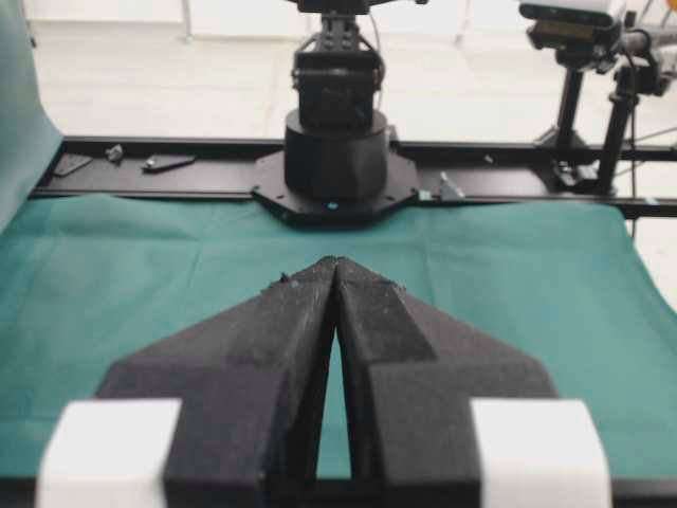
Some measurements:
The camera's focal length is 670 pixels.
Prompt: How far into the scene is pixel x=389, y=22, counting from the camera? Answer in cm.
Response: 344.2

Prompt: So is pixel x=453, y=379 further from the camera than 3 cm, would you say? (Y/N)
Response: Y

Prompt: depth from camera for pixel x=603, y=354
Answer in cm.
Response: 53.0

Prompt: Tell me the depth offset from pixel x=454, y=376 to pixel x=418, y=239. Answer in cm.
Response: 58.9

Prompt: Pixel x=223, y=97 vs pixel x=69, y=394, which is nearer the lens?
Response: pixel x=69, y=394

